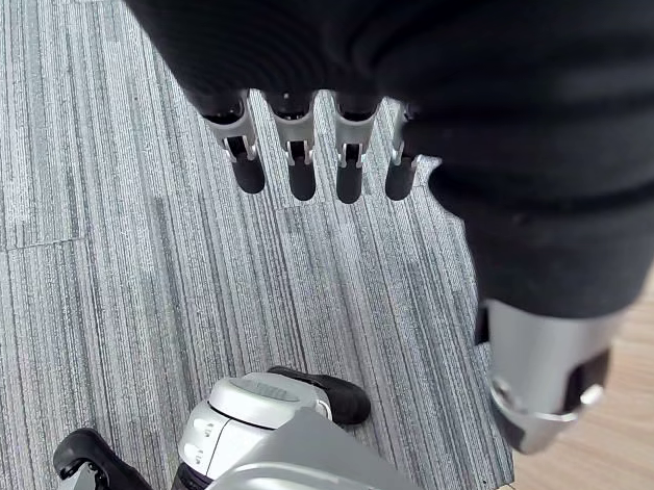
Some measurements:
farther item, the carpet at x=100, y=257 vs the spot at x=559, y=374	the carpet at x=100, y=257
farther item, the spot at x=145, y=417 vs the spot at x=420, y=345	the spot at x=420, y=345
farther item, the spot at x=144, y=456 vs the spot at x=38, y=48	the spot at x=38, y=48
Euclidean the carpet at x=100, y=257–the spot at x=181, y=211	14.7 centimetres
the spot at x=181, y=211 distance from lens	57.2 centimetres
